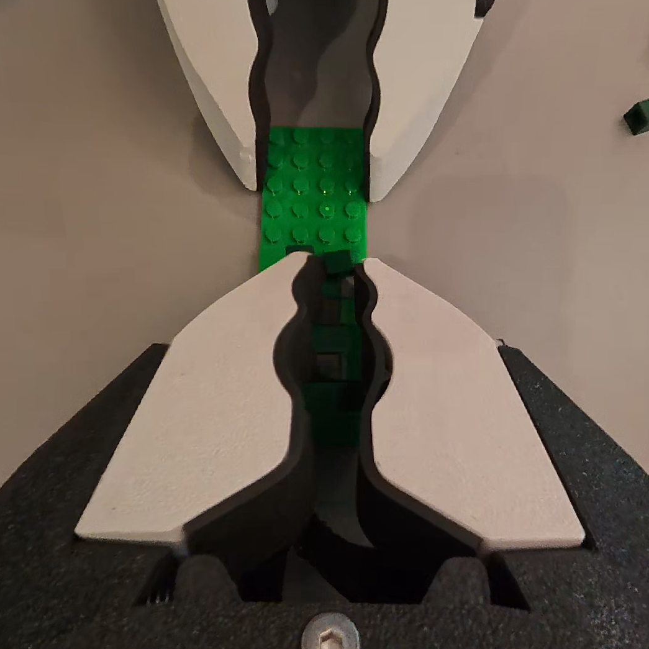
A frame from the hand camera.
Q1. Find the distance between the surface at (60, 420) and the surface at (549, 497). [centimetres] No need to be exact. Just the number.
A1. 13

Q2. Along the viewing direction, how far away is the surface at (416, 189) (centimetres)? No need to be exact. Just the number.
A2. 16

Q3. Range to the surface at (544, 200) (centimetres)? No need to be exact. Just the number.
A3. 16

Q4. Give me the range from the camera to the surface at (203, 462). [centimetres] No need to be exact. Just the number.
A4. 7

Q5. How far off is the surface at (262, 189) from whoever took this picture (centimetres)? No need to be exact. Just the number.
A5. 15

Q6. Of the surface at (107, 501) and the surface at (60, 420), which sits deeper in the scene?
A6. surface at (60, 420)

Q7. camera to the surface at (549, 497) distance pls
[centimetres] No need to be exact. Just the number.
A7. 7

